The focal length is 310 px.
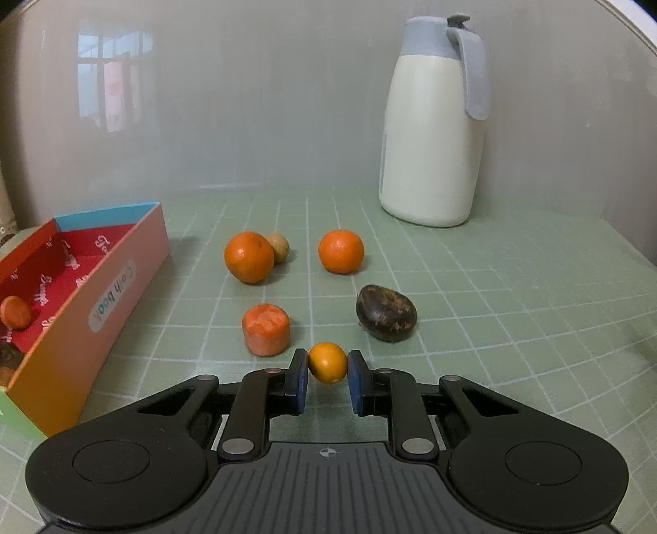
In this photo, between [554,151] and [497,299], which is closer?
[497,299]

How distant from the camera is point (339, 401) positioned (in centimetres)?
15.9

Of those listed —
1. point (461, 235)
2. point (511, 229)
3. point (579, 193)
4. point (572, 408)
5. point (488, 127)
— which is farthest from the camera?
point (579, 193)

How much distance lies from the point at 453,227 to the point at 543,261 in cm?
12.2

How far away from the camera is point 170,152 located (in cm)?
40.4

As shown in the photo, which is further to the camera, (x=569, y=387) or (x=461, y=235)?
(x=461, y=235)

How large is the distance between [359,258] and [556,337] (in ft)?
0.60

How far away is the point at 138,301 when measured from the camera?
0.22 m

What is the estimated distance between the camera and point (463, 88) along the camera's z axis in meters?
0.26

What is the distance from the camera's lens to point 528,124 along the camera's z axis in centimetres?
39.1

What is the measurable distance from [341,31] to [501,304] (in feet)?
1.32

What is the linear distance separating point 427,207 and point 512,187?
0.823ft

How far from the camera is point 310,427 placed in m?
0.14

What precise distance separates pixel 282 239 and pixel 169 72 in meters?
0.34

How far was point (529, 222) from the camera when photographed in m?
0.40

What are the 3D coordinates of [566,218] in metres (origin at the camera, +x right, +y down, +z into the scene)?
(0.446, -0.122, 0.441)

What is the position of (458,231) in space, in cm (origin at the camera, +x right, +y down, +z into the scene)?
(15.9, -6.3, 34.9)

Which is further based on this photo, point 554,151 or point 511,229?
point 554,151

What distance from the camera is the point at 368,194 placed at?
44.7 centimetres

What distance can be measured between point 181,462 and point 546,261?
0.39 m

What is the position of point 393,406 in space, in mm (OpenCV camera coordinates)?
(18, 34, 80)

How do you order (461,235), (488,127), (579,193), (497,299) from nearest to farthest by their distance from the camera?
(497,299) → (461,235) → (488,127) → (579,193)

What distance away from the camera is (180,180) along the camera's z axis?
430mm
